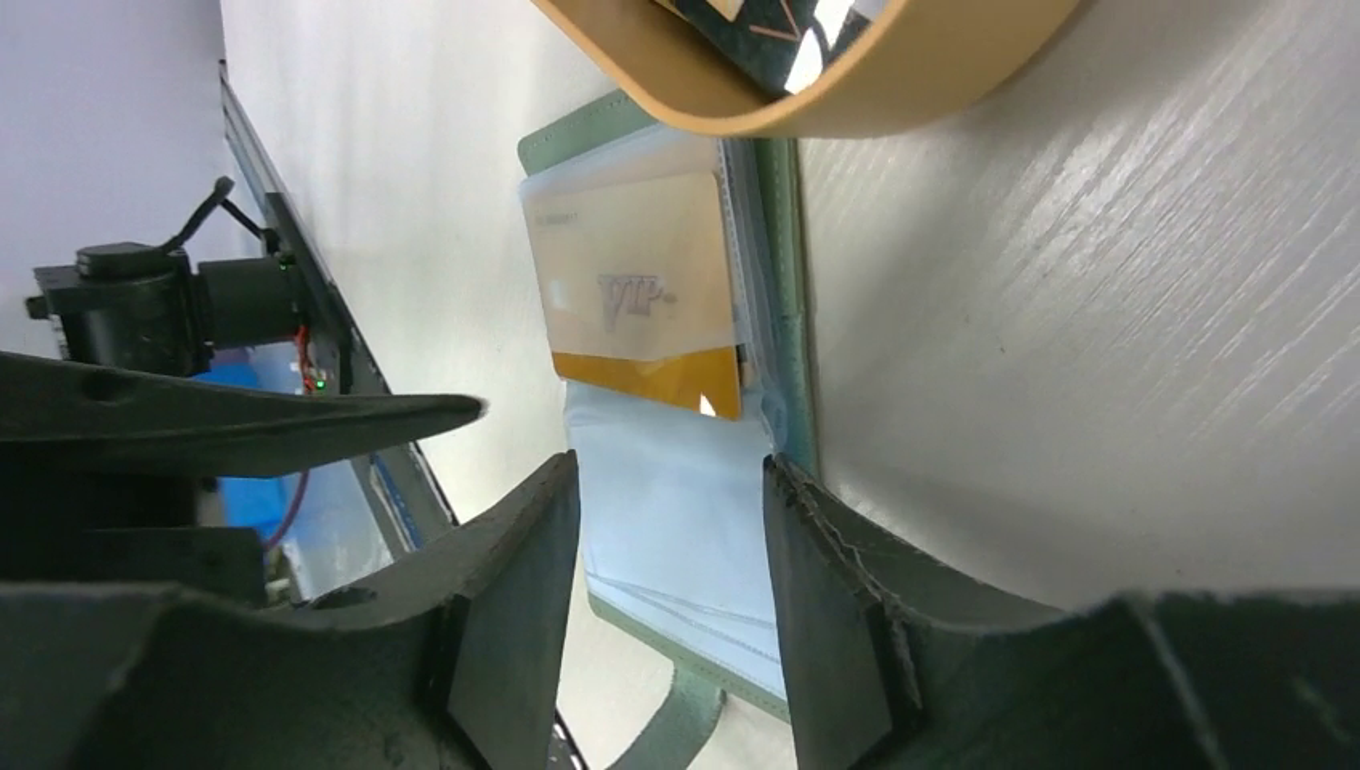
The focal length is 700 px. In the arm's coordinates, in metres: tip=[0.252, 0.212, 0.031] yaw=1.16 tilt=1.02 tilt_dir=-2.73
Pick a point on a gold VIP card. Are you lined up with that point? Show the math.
Gold VIP card: pixel (626, 239)
Where the gripper would land, going straight down: (738, 444)
Offset right in the picture ≈ -0.035 m
Offset up in the picture ≈ 0.046 m
Picture right, in the arm's axes = (cos(yaw), sin(yaw)) = (cos(1.16), sin(1.16)) = (0.399, 0.917)
Picture up, in the arm's axes = (-sin(yaw), cos(yaw)) = (-0.917, 0.399)
Move = offset right × picture right + offset up × picture up = -0.035 × (0.399, 0.917) + 0.046 × (-0.917, 0.399) = (-0.056, -0.014) m
Target = tip + move = (0.252, 0.212) + (-0.056, -0.014) = (0.196, 0.198) m
Length of the move = √((-0.056)² + (-0.014)²) = 0.058 m
Lined up (within 0.02 m)? 0.058 ≥ 0.02, so no
